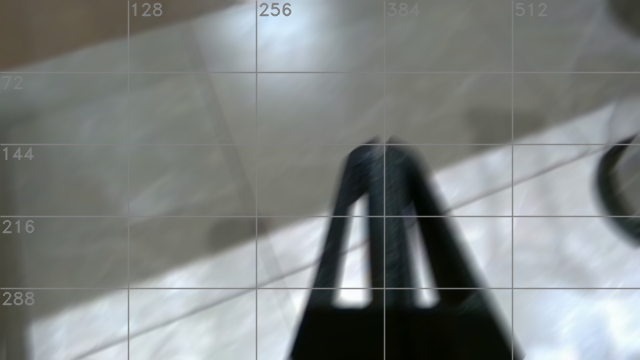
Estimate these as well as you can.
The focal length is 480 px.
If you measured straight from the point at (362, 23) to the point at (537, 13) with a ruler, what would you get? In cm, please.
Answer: approx 40.0 cm
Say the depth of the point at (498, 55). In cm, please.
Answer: 100.5 cm or so.
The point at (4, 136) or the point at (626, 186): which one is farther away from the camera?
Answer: I'd go with the point at (4, 136).
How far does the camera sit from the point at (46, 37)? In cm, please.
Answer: Looks like 105.8 cm.
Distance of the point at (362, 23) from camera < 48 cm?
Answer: nope
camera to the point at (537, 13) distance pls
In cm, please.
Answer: The depth is 106.7 cm.
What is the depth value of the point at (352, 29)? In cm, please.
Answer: Approximately 105.1 cm.
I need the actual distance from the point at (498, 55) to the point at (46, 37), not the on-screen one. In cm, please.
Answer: Somewhere around 97.0 cm.
